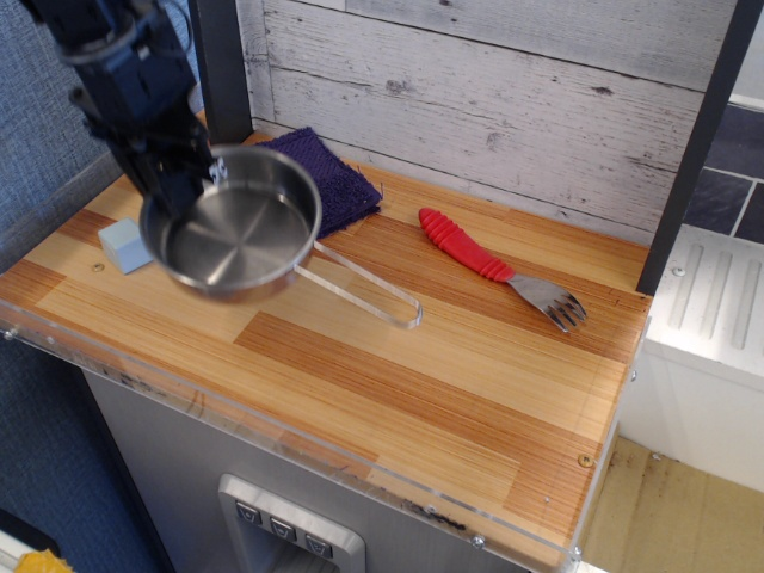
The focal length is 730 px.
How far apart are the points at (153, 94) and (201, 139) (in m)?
0.039
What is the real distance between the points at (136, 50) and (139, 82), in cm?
1.6
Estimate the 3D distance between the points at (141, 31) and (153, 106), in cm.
3.8
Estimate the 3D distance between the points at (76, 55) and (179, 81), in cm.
5.6
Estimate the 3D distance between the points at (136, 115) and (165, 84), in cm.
2.3
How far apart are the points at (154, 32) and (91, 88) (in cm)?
4.3
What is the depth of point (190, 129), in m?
0.362
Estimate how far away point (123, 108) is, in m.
0.360
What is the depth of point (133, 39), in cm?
34.4
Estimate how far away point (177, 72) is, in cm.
37.7
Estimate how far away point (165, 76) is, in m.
0.372
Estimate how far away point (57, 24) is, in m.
0.330
